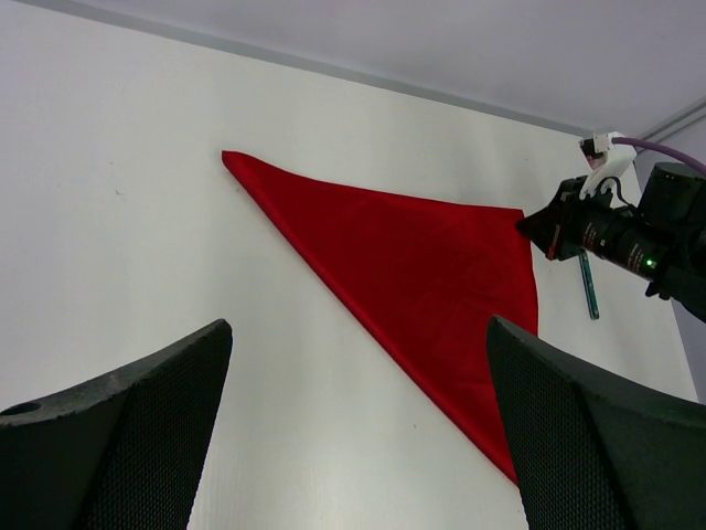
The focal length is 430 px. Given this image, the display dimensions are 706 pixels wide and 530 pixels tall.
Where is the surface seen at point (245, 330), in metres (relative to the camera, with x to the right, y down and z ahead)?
(-0.127, 0.071, 0.485)

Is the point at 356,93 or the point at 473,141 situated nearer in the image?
the point at 356,93

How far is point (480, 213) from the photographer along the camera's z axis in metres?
0.67

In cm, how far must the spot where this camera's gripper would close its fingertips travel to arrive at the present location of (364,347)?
39.2

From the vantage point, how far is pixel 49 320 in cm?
41.6

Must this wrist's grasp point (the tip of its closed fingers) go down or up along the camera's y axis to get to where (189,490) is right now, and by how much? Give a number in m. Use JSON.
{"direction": "down", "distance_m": 0.040}

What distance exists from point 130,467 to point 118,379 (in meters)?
0.02

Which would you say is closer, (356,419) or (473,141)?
(356,419)

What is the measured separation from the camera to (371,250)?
1.886 feet

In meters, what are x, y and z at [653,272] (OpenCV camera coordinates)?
(0.305, 0.005, 0.444)

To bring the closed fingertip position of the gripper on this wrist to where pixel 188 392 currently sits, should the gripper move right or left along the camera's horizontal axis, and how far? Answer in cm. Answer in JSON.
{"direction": "left", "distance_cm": 4.2}

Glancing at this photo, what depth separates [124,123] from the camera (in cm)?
50.1

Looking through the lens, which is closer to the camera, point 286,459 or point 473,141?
point 286,459

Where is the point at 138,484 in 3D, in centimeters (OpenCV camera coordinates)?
(-4.5, 4.4, 8.8)

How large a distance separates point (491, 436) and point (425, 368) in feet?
0.41

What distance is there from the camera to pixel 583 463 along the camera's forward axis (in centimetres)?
8.3

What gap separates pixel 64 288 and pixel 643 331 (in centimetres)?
85.0

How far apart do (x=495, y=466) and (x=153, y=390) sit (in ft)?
1.84

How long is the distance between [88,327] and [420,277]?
1.289 ft

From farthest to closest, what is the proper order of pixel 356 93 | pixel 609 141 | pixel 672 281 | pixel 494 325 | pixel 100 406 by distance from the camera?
pixel 356 93
pixel 609 141
pixel 672 281
pixel 494 325
pixel 100 406

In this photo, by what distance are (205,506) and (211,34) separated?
571mm

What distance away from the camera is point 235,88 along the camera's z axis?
0.57 m

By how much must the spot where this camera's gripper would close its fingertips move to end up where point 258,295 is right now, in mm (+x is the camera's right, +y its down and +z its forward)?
(-114, 14, 353)

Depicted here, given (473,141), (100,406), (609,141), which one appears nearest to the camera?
(100,406)

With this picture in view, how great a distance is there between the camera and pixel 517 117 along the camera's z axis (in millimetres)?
786

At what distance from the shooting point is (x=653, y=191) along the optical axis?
435mm

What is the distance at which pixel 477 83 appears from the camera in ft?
2.34
